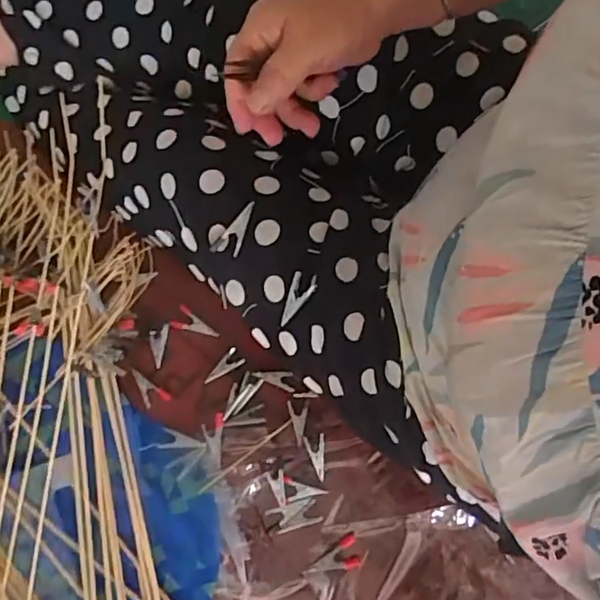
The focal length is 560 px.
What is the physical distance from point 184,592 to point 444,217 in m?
0.38

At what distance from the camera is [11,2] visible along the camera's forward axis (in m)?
0.52

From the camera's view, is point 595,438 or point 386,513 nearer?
point 595,438

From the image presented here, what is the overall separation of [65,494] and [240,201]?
0.31 metres

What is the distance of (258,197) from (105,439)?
0.884ft

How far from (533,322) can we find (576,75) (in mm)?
107

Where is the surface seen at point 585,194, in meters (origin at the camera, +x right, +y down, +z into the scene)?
(0.114, -0.042, 0.225)

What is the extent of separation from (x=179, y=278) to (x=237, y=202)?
169 mm

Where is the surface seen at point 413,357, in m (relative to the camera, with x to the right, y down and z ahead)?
(0.076, 0.039, 0.380)

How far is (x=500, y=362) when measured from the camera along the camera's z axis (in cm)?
23.0

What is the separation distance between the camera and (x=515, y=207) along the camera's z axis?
24.8 centimetres

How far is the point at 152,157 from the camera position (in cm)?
44.7

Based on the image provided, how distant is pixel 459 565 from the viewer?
507mm

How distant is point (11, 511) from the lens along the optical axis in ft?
1.60

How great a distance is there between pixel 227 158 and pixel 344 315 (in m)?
0.16

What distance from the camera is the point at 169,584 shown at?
19.31 inches

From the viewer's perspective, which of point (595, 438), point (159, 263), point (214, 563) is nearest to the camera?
point (595, 438)

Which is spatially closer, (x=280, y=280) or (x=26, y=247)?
(x=280, y=280)

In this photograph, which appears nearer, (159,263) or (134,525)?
(134,525)

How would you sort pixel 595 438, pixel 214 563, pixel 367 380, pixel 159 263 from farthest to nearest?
pixel 159 263
pixel 214 563
pixel 367 380
pixel 595 438

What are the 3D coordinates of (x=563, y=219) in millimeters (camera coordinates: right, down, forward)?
(107, -33, 229)

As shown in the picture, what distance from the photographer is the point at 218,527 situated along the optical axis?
0.50m

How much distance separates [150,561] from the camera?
0.49m
